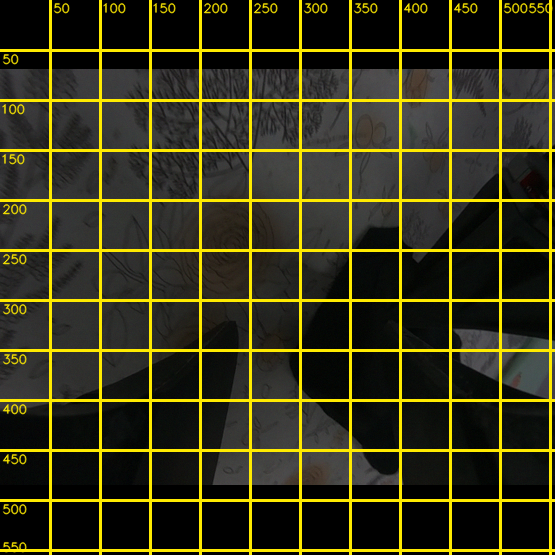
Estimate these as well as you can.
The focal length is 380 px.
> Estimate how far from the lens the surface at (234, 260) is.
0.143 metres or so.
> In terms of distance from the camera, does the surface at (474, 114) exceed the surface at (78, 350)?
yes
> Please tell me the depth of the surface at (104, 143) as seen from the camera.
Roughly 0.106 metres from the viewpoint.
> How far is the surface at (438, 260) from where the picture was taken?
Its depth is about 0.170 metres.
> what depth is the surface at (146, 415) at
The surface at (146, 415) sits about 0.070 metres away.
